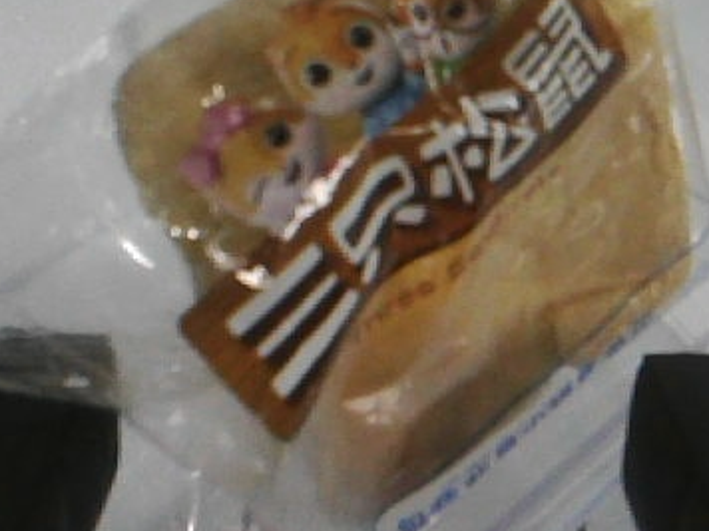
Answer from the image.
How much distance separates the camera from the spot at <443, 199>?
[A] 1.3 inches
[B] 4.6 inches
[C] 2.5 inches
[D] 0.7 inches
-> B
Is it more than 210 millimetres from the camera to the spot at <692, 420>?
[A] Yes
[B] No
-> B
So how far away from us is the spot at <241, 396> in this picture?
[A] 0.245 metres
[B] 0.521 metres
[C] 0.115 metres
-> C
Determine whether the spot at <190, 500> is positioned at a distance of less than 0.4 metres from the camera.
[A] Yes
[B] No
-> A
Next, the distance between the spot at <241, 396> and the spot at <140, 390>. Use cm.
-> 1.3 centimetres
